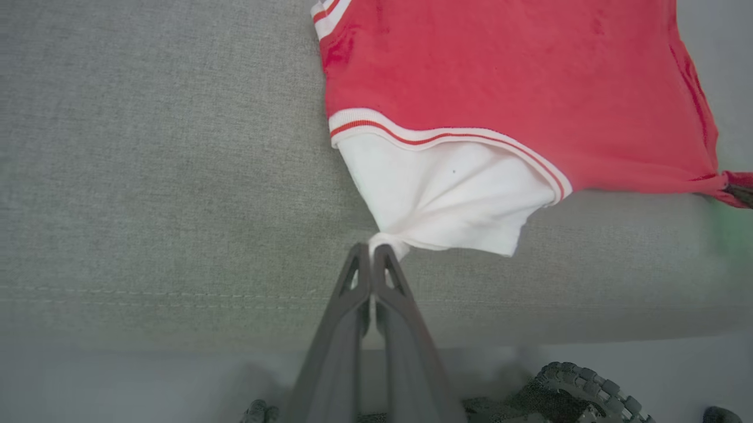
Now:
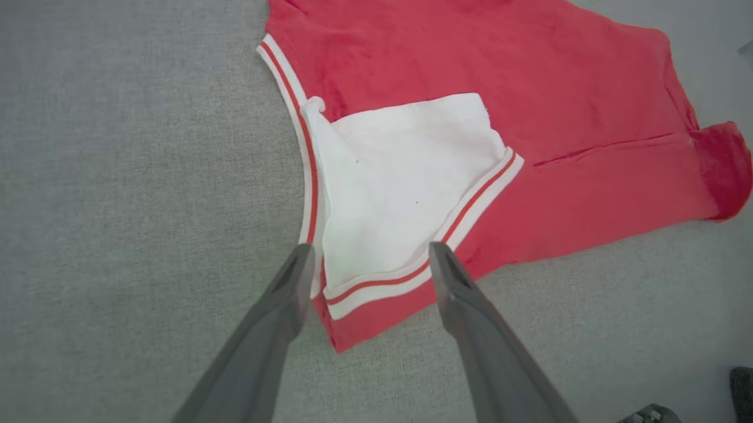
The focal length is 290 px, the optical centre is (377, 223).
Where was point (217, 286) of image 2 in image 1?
[244, 21]
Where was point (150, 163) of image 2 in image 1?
out of view
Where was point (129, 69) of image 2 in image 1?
out of view
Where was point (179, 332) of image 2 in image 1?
[202, 43]
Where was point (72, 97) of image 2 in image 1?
out of view
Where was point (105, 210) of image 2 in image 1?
out of view
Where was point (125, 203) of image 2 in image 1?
out of view
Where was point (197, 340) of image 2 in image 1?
[215, 53]
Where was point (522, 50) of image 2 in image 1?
out of view
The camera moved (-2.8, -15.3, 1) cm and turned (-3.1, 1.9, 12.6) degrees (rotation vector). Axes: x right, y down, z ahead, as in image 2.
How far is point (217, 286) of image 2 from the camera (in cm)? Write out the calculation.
Same point in image 1: (244, 21)
Lens distortion: small
With the camera's turn undone = (244, 21) rotated by (3.1, -1.9, -12.6) degrees = (182, 30)
Shift in y = 30 - 286 = -256 px
Pixels from centre = 30 - 223 = -193 px
Depth = (focal length * move down - pixels from centre * move ahead) / shift = (290 * (-15.3) - (-193) * 1) / (-256) = (-4437 - (-193)) / (-256) = -4244 / (-256) = 16.6 cm
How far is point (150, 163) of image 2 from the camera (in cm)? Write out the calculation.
Same point in image 1: out of view, so can't triangulate
Depth by eye ≈ 16.7 cm
